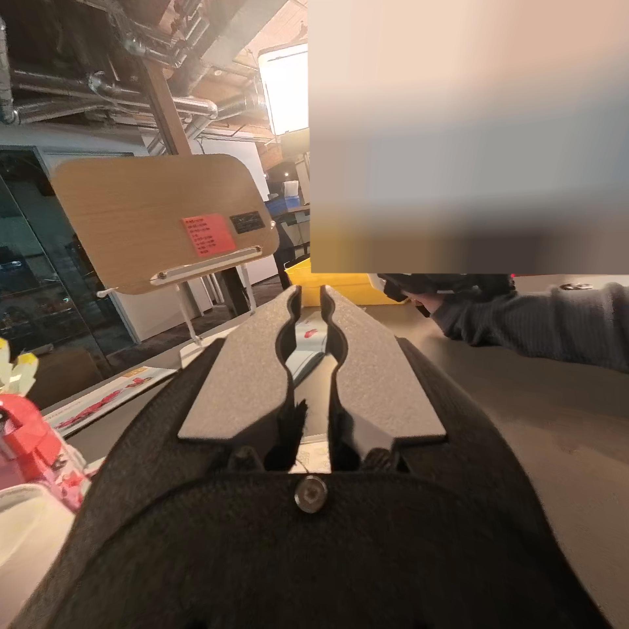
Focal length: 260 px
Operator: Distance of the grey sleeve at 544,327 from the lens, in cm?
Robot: approx. 25.6 centimeters
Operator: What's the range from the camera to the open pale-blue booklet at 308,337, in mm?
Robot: approx. 425 millimeters
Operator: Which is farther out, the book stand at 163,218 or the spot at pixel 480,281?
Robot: the book stand at 163,218
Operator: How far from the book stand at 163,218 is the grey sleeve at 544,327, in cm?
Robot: approx. 57.4 centimeters
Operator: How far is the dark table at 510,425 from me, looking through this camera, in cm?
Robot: approx. 20.2 centimeters
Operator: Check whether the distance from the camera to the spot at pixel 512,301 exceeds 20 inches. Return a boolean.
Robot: false
